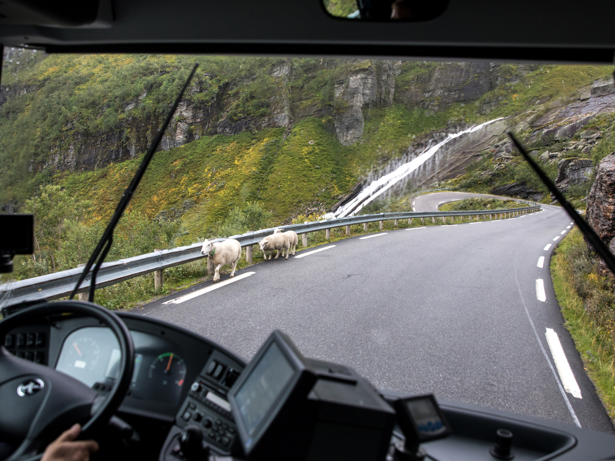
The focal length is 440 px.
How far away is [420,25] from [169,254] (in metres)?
6.05

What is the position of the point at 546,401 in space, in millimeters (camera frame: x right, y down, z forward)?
(1952, 1398, 3687)

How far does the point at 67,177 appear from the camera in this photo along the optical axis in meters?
2.93

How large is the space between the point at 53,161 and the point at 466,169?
362 centimetres

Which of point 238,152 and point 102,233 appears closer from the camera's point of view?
point 102,233

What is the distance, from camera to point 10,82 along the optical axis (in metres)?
2.69

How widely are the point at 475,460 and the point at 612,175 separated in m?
8.37

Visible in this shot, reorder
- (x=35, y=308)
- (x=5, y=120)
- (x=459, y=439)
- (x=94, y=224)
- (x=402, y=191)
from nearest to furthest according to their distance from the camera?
1. (x=35, y=308)
2. (x=459, y=439)
3. (x=5, y=120)
4. (x=94, y=224)
5. (x=402, y=191)

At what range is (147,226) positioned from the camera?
8.23m

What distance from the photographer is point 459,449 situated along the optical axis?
2.18 meters

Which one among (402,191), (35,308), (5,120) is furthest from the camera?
(402,191)

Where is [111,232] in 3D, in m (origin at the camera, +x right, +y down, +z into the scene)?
(-1.00, 0.01, 2.23)

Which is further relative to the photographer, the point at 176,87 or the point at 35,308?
the point at 176,87

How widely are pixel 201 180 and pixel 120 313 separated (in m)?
1.93

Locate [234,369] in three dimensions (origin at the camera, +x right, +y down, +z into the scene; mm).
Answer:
(-325, 617, 1960)

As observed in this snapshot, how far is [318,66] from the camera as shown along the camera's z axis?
114 inches

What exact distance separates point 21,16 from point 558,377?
5.00 m

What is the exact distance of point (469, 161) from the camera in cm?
401

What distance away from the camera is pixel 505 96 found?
94.9 inches

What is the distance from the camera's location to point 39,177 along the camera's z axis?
2811 mm

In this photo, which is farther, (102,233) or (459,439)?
(102,233)

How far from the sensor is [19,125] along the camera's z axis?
269cm

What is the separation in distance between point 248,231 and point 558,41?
33.5ft
